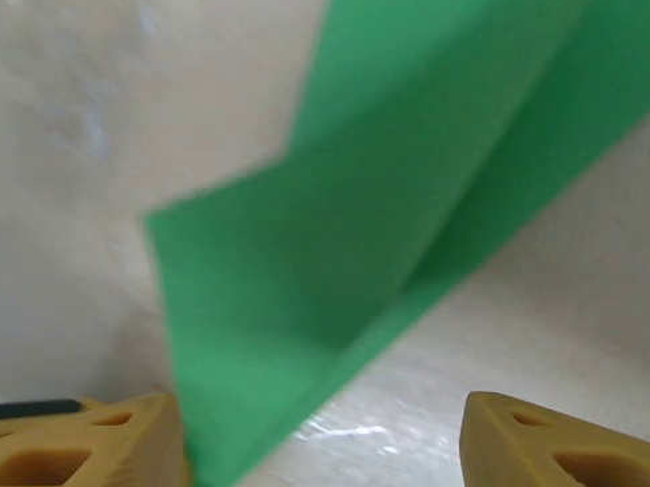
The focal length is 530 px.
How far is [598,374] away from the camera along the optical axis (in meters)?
0.11

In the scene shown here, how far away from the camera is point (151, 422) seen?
80mm

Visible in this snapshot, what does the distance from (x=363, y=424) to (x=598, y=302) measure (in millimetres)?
66

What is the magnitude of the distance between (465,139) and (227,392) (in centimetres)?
9.9

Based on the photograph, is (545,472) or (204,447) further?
(204,447)

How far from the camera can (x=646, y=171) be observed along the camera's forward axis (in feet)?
0.34

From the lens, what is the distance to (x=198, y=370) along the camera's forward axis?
0.16m

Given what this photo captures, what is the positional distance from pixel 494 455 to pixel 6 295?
8.19 inches

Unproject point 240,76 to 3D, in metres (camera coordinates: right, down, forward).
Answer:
(-0.024, -0.047, 0.146)

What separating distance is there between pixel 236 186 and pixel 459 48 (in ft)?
0.23

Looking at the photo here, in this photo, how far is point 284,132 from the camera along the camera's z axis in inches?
5.55

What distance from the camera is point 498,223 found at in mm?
117

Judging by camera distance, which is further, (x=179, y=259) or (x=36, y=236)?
(x=36, y=236)

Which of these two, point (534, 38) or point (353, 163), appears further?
point (353, 163)

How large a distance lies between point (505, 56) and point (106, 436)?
0.10m

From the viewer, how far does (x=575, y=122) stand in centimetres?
10.7

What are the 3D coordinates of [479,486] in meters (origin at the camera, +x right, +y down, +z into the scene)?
(0.025, 0.040, 0.087)

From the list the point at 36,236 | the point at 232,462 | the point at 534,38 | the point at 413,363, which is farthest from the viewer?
the point at 36,236

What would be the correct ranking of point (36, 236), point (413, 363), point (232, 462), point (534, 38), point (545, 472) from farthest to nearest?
point (36, 236)
point (232, 462)
point (413, 363)
point (534, 38)
point (545, 472)

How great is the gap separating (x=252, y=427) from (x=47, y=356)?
102mm

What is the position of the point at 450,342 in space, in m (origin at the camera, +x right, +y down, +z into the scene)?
(0.030, 0.023, 0.126)

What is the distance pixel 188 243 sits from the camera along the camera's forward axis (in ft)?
0.53

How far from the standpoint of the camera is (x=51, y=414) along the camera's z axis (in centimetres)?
15.7
